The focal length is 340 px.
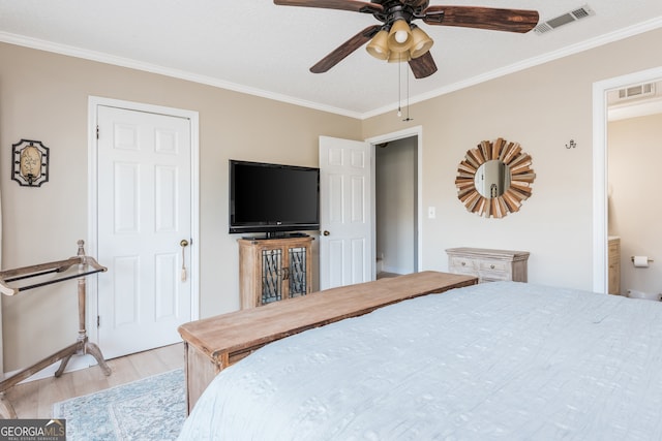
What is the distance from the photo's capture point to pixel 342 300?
5.50 feet

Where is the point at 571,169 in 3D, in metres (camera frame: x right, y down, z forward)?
(1.94, -0.41, 2.77)

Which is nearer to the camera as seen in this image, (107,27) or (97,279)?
(107,27)

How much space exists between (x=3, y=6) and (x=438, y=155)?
11.8 ft

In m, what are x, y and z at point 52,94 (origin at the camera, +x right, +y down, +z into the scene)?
(-2.13, -0.96, 2.62)

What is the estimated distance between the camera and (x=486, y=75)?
10.6ft

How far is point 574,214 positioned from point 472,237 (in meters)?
0.88

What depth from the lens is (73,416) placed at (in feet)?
6.61

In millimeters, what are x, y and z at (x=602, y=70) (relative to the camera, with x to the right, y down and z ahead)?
(2061, -1138, 2600)

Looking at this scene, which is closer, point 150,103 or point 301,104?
point 150,103

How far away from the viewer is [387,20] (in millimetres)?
1661

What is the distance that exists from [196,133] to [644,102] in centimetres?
474

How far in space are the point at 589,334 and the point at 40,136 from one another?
3.53m

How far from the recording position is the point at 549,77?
9.43 feet

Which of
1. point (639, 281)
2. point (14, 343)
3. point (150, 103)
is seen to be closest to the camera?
point (14, 343)

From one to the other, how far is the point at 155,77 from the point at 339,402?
128 inches

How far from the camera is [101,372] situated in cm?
262

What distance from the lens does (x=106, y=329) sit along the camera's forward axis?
2840mm

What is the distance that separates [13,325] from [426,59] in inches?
133

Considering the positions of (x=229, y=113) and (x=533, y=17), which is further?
(x=229, y=113)

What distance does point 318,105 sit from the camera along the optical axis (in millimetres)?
4117

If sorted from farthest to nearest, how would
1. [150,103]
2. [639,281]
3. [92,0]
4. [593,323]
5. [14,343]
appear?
[639,281] → [150,103] → [14,343] → [92,0] → [593,323]

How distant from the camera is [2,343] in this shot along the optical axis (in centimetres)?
241
